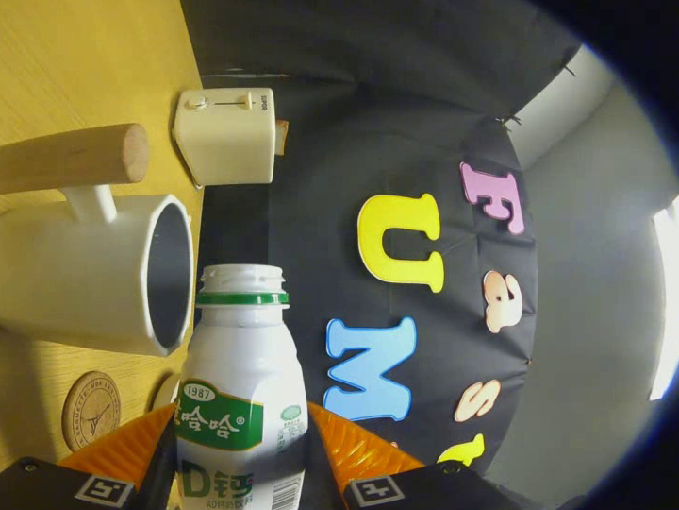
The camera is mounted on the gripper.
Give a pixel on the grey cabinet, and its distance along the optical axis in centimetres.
This image doesn't seem to have a grey cabinet in it.
What's the depth to the bottle, in centimetres?
Roughly 8.7 cm
Between the surface at (103, 92) and the surface at (385, 293), which is at greater depth?
The surface at (385, 293)
Which is farther from the spot the photo was taken from, the toaster or the surface at (65, 400)?
The toaster
